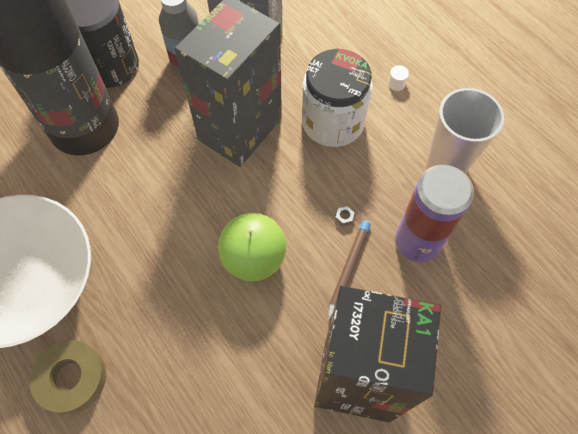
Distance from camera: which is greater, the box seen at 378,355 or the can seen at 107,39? The can
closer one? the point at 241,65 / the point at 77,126 The point at 241,65
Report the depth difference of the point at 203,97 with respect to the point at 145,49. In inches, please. -6.5 in
